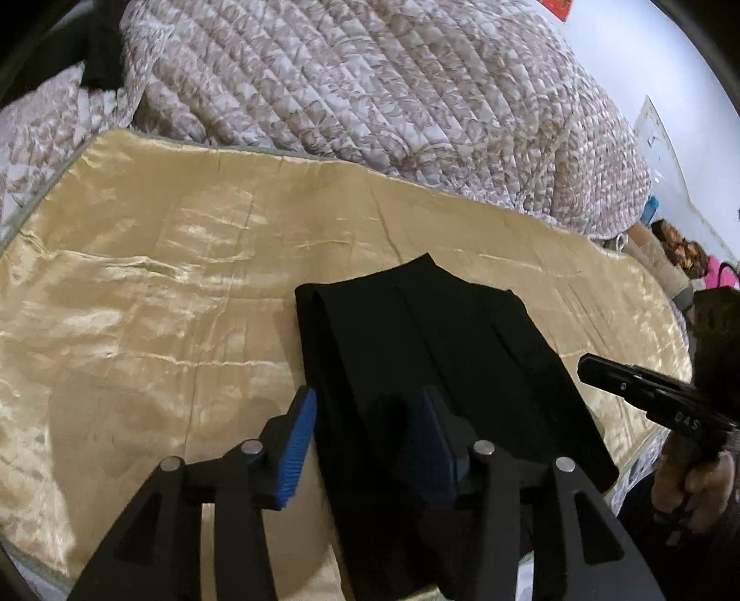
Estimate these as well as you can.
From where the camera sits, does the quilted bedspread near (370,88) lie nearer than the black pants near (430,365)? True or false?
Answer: False
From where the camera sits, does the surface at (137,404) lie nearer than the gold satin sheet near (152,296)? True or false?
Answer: True
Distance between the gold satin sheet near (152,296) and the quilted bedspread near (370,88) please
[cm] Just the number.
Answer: 38.8
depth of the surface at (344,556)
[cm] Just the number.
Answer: 9.6
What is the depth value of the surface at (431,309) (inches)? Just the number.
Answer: 7.3
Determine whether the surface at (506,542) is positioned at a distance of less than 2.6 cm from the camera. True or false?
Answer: False
